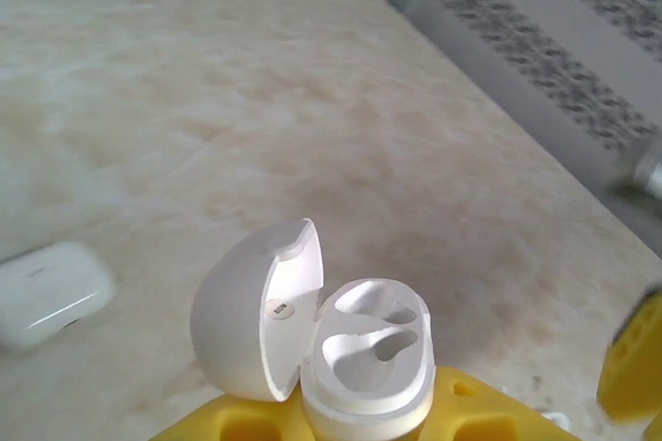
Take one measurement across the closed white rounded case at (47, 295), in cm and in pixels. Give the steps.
True span: about 4.4 cm
Opposite edges: (32, 252), (59, 330)
Span in pixels = sqrt((59 - 32)^2 + (330 - 252)^2) = 83 px
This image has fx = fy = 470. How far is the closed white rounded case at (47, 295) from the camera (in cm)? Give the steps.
Distance = focal length * true span / span in pixels = 470 * 4.4 / 83 = 24.9 cm
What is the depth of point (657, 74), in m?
0.65
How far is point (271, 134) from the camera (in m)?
0.43
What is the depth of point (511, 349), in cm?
38.9
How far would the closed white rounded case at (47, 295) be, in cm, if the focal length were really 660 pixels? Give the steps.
Distance = focal length * true span / span in pixels = 660 * 4.4 / 83 = 35.0 cm
